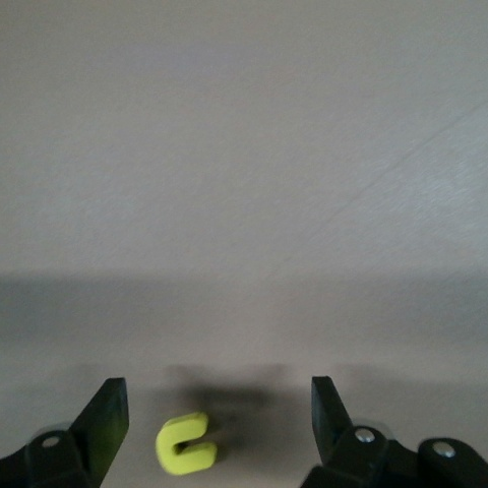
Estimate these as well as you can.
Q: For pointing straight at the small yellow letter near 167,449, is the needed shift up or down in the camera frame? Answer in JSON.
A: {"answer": "down"}
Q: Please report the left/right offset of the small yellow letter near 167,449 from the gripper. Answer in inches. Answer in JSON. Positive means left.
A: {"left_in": 1}
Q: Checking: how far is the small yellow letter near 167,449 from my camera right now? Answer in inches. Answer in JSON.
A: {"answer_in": 7}
